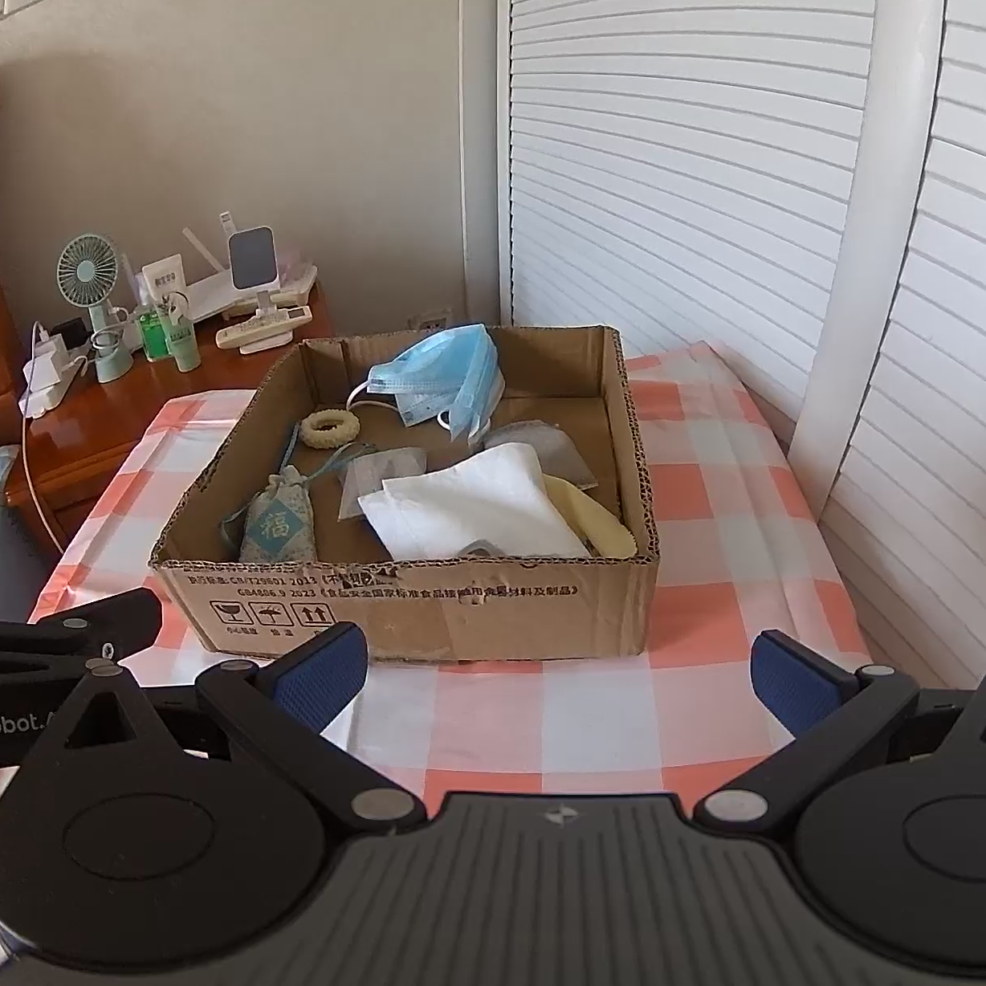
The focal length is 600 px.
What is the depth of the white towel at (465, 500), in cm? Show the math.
Actual size ≈ 10.8 cm
Opposite edges: (360, 502), (548, 500)
Size in pixels = √((548 − 360)² + (502 − 500)²) = 188 px
Distance from the camera = focal length × actual size ÷ size in pixels = 600 × 10.8 ÷ 188 = 34.5 cm
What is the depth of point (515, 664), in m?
0.306
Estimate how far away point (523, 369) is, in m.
0.465
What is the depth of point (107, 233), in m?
0.693
